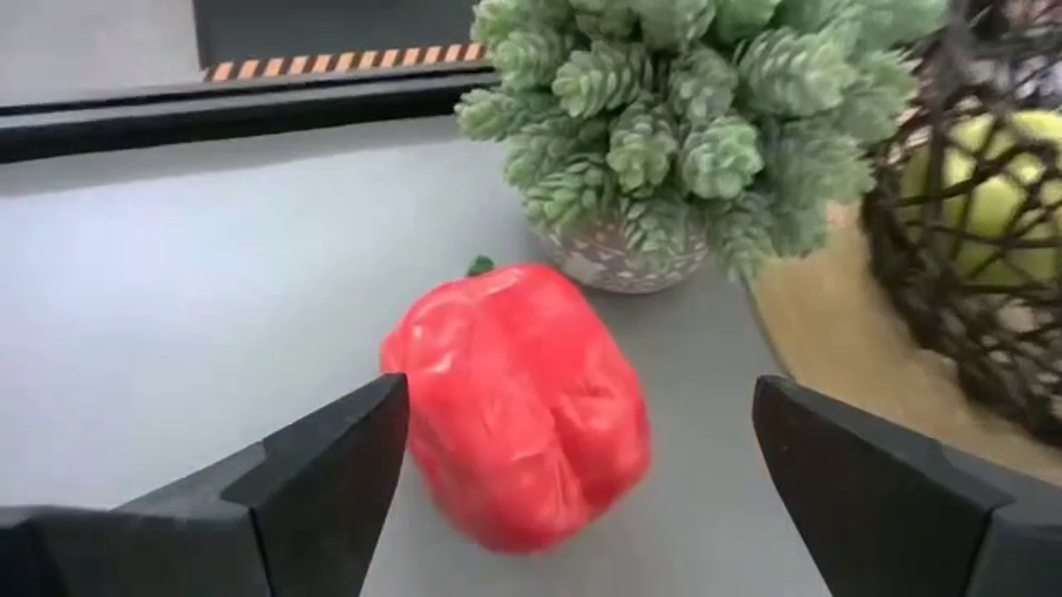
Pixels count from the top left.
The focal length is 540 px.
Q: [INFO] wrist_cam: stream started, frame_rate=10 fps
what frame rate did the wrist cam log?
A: The wrist cam logged a frame rate of 10 fps.
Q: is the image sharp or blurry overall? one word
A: Blurry
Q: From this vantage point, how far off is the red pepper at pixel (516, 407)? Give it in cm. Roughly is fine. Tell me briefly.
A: In camera coordinates, the red pepper at pixel (516, 407) has a depth of 14 centimeters.
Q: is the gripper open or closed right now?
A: It's open
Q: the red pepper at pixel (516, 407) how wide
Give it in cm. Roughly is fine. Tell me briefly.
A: The true width of the red pepper at pixel (516, 407) is 7 centimeters.
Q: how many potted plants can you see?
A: Just one
